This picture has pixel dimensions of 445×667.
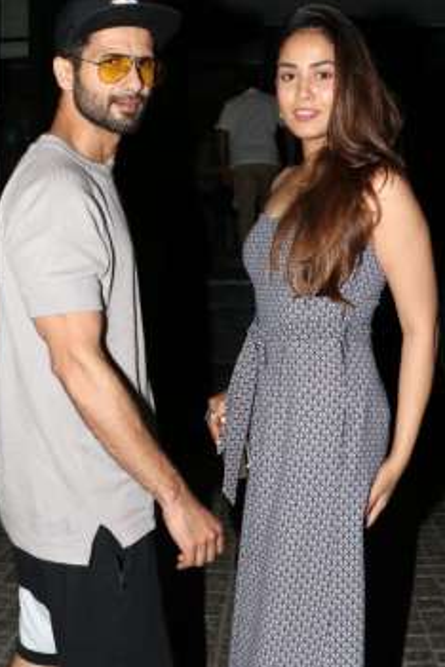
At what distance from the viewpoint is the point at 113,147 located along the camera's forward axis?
100 inches

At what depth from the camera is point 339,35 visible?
232 cm

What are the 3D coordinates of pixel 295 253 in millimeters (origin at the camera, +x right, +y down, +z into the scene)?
(169, -184, 2278)

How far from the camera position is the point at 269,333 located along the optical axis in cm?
241

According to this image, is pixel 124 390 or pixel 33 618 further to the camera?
pixel 33 618

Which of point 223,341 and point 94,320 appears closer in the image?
point 94,320

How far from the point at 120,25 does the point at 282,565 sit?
1390 mm

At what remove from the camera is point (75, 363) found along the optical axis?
2235mm

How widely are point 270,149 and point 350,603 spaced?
8629mm

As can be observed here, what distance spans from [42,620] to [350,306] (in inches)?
48.1

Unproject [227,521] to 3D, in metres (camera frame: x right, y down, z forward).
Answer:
(0.03, 1.18, 6.14)

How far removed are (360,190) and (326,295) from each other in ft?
0.83

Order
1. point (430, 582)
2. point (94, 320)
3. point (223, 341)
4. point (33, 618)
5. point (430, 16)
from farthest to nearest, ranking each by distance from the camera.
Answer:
point (430, 16)
point (223, 341)
point (430, 582)
point (33, 618)
point (94, 320)

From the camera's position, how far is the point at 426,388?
7.77 feet

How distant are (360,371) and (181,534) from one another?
0.58 meters

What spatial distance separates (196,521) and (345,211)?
0.81 meters

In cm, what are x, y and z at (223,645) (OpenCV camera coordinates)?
(0, 138, 433)

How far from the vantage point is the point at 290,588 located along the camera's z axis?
235 centimetres

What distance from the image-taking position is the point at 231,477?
8.51 ft

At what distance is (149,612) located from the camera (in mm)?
2473

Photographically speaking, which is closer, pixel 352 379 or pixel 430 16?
pixel 352 379

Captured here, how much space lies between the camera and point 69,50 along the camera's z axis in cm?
248

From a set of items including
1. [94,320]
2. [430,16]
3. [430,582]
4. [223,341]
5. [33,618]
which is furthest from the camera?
[430,16]
